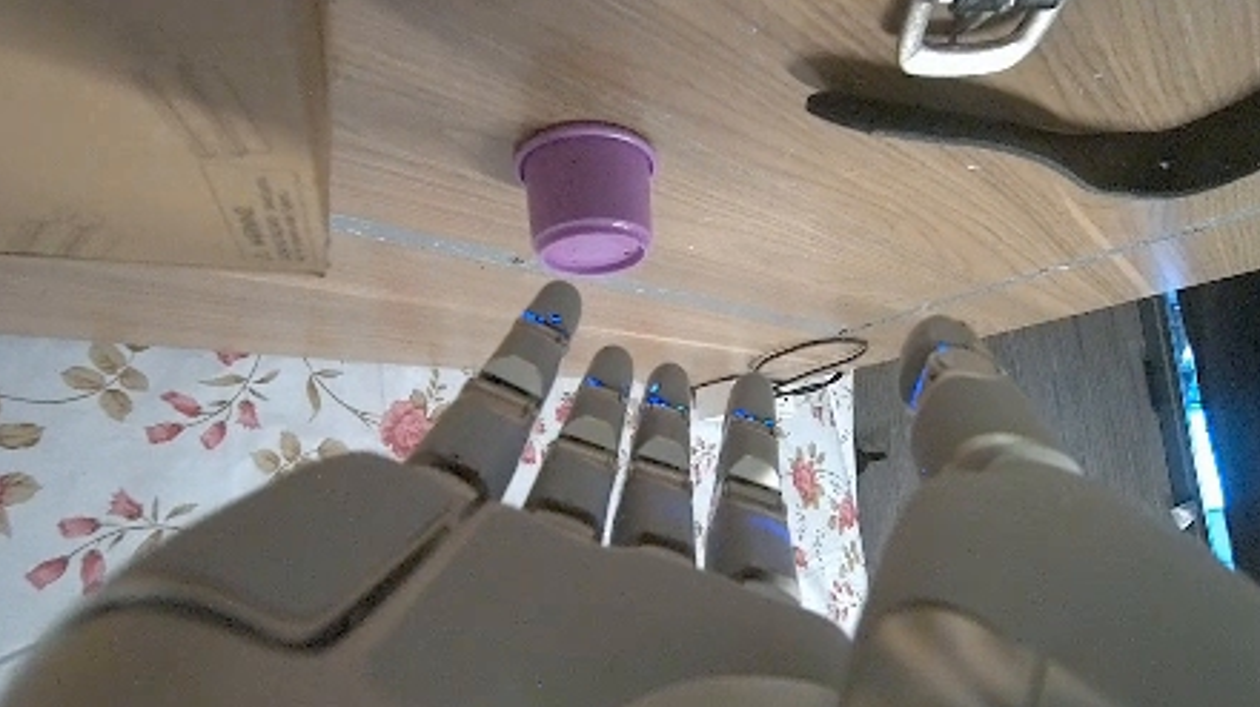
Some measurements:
I'd like to know the width of the lid. Reply in plain English.
Just about 5.4 centimeters.
For the log: distance between the cardboard package near (x=38, y=58) and the lid near (x=588, y=196)? Reply in plain English.
~17.0 centimeters
Tell me how far into the scene the lid sits, measured from the camera. Reply in plain English.
It's about 26.1 centimeters away.
